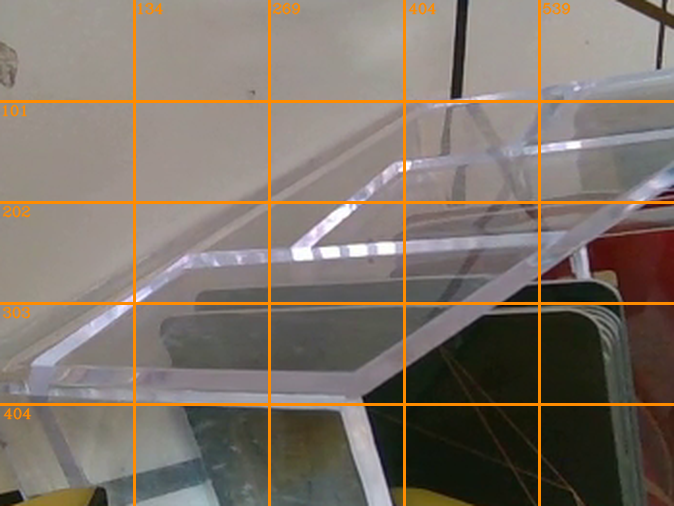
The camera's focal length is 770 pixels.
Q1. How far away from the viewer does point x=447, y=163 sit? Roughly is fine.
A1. Approx. 0.13 m.

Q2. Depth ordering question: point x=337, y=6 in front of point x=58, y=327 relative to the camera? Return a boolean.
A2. False

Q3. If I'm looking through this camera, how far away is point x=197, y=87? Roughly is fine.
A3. Approx. 0.11 m.

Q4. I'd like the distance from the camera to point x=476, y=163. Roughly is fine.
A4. Approx. 0.13 m.

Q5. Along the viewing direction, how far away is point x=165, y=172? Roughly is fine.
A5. Approx. 0.11 m.

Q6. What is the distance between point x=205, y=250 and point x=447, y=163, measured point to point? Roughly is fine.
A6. Approx. 0.04 m.

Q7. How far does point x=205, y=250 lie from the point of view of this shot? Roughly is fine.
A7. Approx. 0.11 m.

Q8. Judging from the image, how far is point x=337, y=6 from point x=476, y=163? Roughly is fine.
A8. Approx. 0.04 m.

